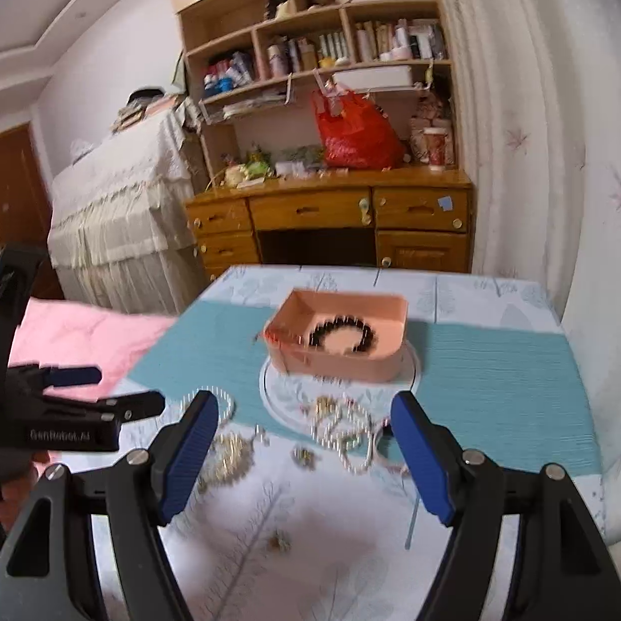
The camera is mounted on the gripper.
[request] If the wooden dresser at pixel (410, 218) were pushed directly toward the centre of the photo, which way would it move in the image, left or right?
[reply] Left.
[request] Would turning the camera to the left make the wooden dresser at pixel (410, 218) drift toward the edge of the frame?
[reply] Yes.
